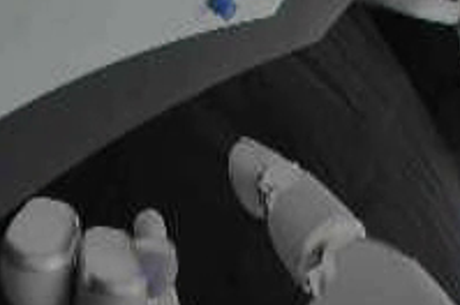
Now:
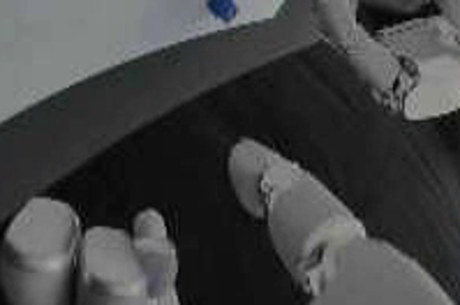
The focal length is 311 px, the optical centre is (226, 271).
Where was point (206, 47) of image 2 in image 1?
[205, 45]
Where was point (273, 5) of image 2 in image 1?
[273, 3]
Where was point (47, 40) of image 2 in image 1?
[46, 37]
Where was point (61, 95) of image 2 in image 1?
[60, 93]
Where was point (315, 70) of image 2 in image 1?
[314, 69]
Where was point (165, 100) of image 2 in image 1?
[164, 99]
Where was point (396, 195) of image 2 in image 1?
[396, 195]
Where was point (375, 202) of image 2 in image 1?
[375, 202]
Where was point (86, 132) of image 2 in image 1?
[85, 131]
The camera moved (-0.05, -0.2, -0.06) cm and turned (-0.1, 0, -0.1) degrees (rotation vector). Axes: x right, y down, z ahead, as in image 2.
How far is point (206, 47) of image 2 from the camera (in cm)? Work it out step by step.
In image 1: (205, 45)
Lens distortion: too large to triangulate
Depth by eye ≈ 31.9 cm
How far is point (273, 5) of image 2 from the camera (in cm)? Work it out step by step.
In image 1: (273, 3)
Lens distortion: too large to triangulate
Depth by eye ≈ 33.7 cm
